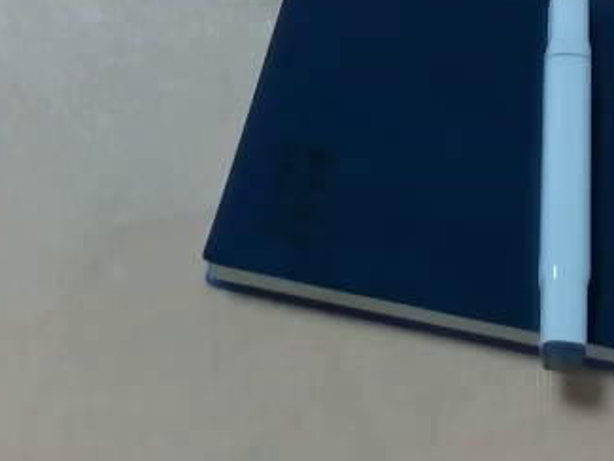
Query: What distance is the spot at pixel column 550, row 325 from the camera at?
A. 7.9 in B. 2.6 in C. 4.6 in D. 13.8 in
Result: D
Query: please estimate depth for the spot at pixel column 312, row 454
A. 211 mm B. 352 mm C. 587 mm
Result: B
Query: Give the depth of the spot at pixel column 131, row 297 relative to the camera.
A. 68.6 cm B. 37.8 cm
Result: B
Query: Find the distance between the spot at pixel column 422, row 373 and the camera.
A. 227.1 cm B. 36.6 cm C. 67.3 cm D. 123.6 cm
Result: B
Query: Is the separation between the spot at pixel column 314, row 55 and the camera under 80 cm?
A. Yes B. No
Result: A
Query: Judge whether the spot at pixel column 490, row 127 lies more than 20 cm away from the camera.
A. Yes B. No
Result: A
